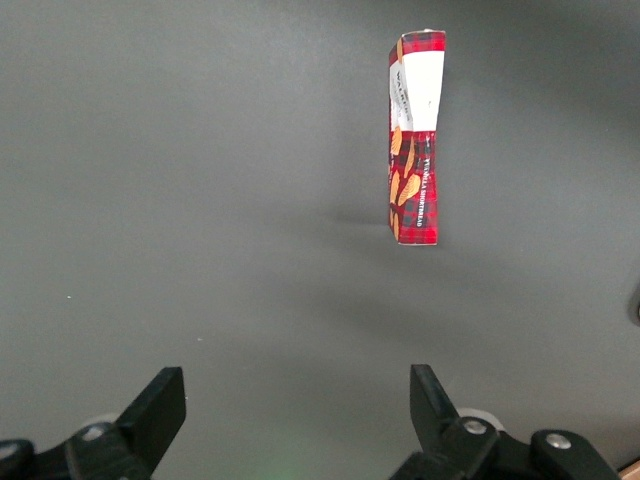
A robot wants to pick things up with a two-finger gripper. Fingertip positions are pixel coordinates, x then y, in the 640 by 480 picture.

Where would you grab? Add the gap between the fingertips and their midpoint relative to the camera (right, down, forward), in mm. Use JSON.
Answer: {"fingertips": [[388, 145], [453, 143]], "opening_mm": 68, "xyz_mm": [104, -108, 413]}

